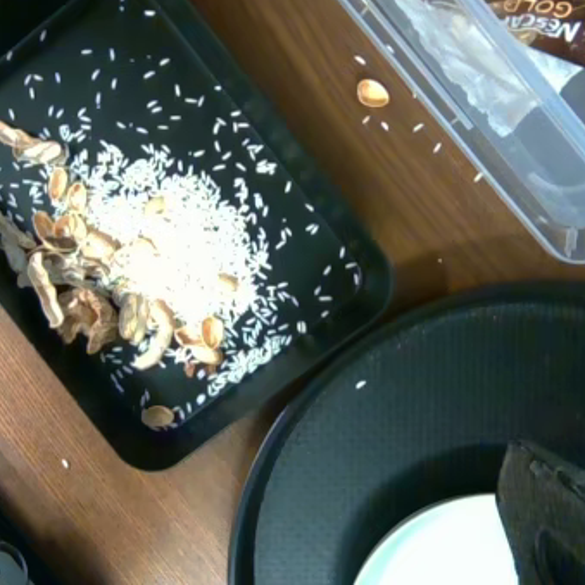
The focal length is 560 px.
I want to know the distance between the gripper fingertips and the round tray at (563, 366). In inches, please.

12.8 in.

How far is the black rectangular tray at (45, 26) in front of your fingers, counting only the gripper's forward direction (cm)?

30.6 cm.

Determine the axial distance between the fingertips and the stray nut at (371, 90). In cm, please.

28.7 cm.

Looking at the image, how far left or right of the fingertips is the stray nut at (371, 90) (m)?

0.085 m right.

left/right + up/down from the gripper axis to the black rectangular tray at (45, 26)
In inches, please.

4.5 in left, then 2.3 in up.

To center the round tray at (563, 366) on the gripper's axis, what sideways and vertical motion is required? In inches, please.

8.1 in right, then 5.1 in down.

